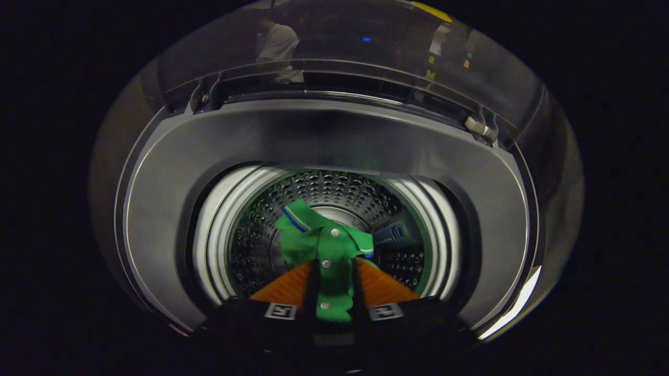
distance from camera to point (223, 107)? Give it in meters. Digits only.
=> 0.088
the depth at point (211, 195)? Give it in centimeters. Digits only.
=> 15.1
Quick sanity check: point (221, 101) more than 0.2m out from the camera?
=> no
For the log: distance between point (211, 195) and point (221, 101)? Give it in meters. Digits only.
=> 0.114
